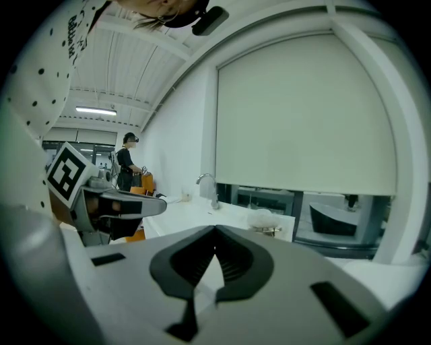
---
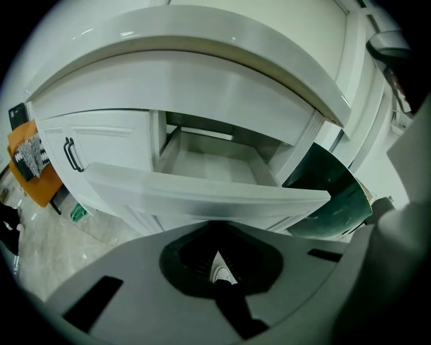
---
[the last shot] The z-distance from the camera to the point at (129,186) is 73 mm.
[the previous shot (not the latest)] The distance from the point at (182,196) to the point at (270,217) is 770 mm.
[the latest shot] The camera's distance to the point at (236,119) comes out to 155 mm.
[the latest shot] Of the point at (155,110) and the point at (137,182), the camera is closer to the point at (137,182).
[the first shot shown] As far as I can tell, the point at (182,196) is 922 mm from the camera.
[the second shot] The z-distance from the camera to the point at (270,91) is 122 mm.
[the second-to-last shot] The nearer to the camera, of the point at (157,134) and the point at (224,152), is the point at (224,152).
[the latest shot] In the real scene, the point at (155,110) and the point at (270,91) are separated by 189 mm, point to point.
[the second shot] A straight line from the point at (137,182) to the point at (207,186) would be 63 mm long.
